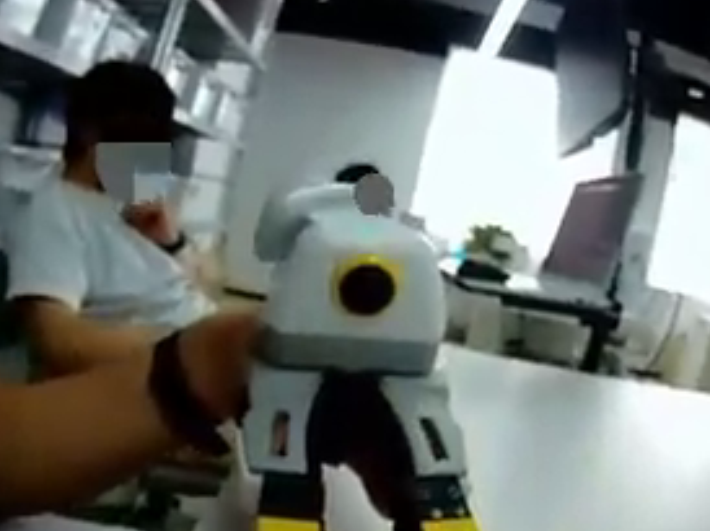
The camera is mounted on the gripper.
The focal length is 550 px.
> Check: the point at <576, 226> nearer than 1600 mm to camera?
yes
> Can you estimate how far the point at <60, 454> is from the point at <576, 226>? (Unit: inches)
roughly 40.6 in
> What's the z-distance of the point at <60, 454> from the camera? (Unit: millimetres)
roughly 307 mm
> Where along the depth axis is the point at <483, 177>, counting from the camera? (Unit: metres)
roughly 4.807 m
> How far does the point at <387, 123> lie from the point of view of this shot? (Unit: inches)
roughly 191.8 in
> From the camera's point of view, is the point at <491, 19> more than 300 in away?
no
